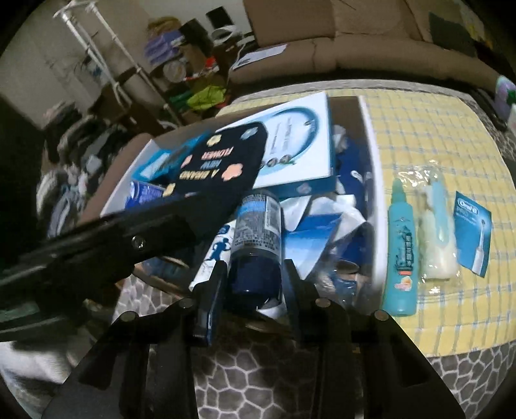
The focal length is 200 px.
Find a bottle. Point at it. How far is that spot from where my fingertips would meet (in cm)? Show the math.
Where the fingertips would meet: at (255, 268), depth ≈ 12.9 cm
Bottle: at (255, 261), depth ≈ 11.3 cm
Ahead = object depth − fingertip depth = 11.3 − 12.9 = -1.6 cm
Right of the fingertips ≈ 0.0 cm
Down from the fingertips ≈ -0.9 cm
Straight-line distance = √(ahead² + right² + down²) = √((-1.6)² + 0.0² + (-0.9)²) = 1.8 cm
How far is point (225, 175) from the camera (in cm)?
17.9
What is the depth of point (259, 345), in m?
0.187
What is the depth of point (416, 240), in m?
0.161
